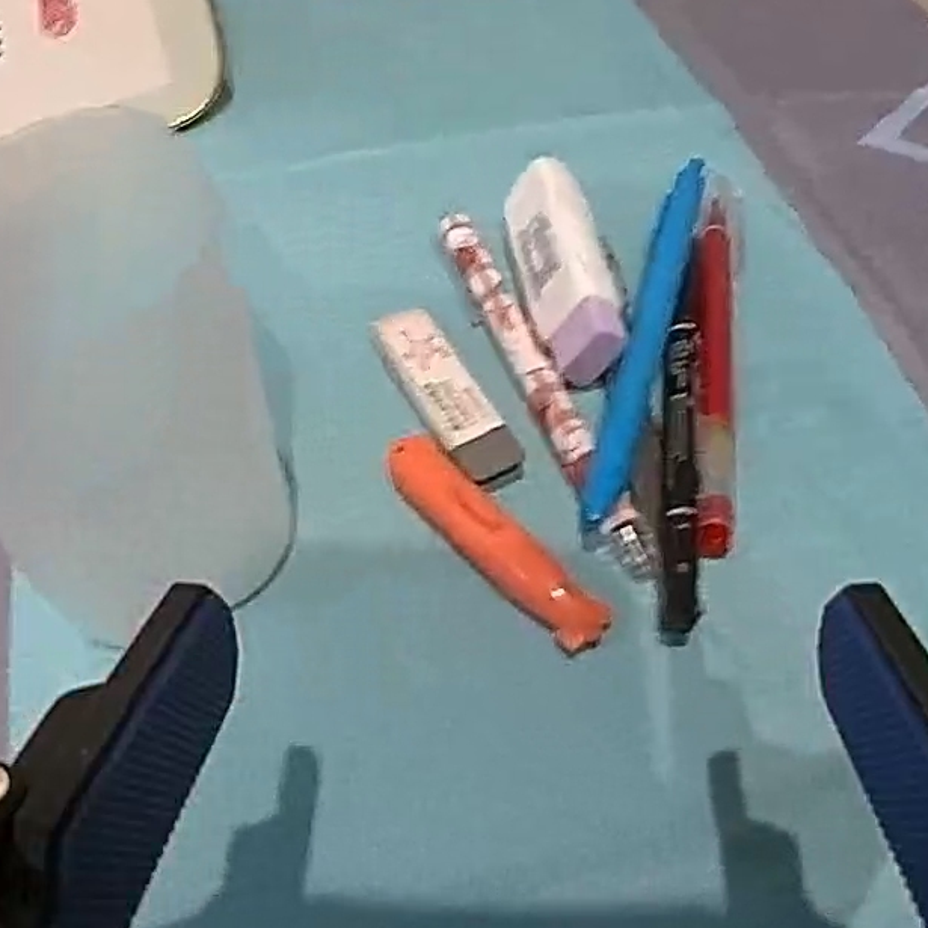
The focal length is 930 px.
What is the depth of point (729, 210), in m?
0.304
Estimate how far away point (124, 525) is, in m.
0.163
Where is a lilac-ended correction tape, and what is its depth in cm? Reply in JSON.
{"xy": [569, 269], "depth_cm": 24.7}
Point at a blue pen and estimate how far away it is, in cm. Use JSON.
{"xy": [648, 352], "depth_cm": 23.5}
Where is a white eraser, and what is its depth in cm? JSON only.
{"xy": [451, 397], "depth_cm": 23.2}
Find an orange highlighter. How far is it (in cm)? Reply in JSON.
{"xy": [501, 548], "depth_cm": 20.3}
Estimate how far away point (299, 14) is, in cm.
38.5
